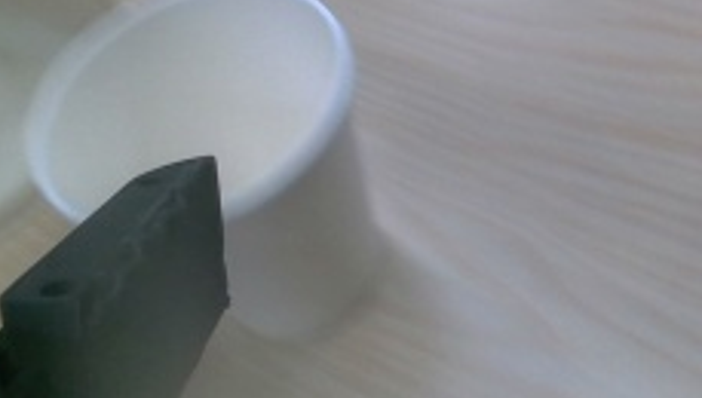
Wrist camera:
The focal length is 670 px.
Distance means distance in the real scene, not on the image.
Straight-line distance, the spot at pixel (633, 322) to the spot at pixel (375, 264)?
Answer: About 8.1 cm
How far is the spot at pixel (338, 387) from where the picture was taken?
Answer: About 20.2 cm
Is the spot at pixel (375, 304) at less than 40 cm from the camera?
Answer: Yes
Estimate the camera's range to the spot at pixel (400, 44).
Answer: About 27.3 cm
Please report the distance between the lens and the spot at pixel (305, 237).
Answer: About 17.2 cm
